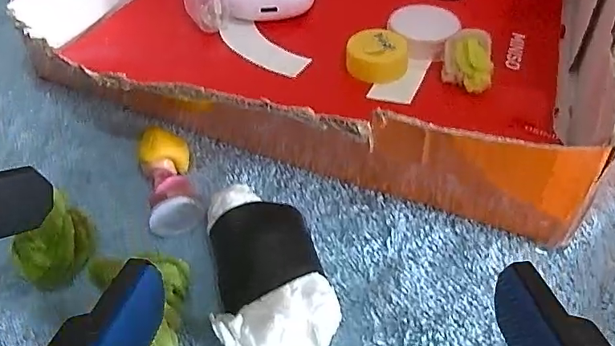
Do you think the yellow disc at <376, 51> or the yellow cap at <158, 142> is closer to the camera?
the yellow cap
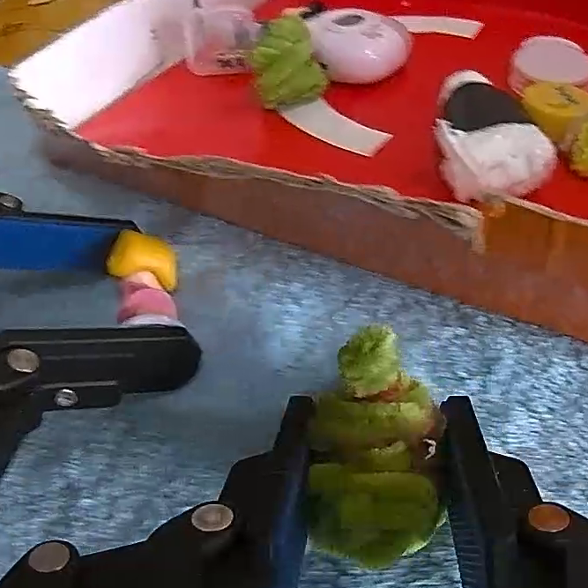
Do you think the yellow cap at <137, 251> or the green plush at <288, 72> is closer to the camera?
the yellow cap
